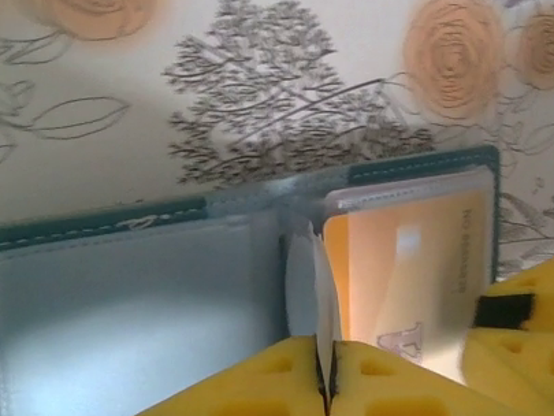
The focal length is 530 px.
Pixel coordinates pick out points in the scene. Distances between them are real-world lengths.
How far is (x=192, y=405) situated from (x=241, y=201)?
0.069m

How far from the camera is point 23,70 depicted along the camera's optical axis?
0.381 ft

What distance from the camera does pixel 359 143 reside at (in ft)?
0.500

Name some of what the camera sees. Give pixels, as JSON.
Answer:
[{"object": "thin clear plastic sleeve", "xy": [305, 292]}]

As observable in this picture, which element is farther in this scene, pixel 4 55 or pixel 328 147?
pixel 328 147

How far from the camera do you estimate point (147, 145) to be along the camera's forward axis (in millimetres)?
129

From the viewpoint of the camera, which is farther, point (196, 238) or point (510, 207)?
point (510, 207)

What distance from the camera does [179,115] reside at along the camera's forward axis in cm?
13.1

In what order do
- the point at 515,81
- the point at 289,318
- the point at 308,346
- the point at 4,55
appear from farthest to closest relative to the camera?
the point at 515,81 > the point at 289,318 > the point at 4,55 > the point at 308,346

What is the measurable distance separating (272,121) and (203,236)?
3.6 centimetres

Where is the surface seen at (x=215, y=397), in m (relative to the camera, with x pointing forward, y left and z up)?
(0.073, 0.008, -0.025)

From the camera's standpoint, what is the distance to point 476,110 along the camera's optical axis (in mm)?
168

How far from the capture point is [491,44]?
16.6 centimetres

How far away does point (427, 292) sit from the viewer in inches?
5.71

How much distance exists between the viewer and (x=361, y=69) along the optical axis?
149mm

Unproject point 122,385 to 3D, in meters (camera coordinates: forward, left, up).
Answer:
(0.128, 0.035, -0.041)

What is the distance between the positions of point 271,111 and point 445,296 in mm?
70

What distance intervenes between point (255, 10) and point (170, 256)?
0.065 m
